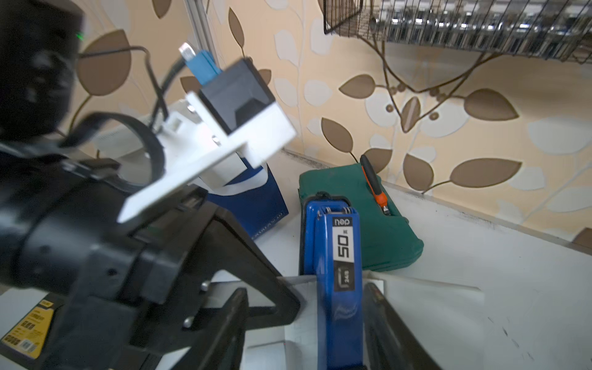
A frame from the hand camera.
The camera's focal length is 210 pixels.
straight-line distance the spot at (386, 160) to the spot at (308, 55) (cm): 31.0
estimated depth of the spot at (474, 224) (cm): 44.2
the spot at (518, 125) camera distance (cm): 36.8
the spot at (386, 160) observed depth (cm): 53.5
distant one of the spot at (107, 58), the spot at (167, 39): spot at (167, 39)
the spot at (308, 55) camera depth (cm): 49.3
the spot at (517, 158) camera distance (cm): 39.4
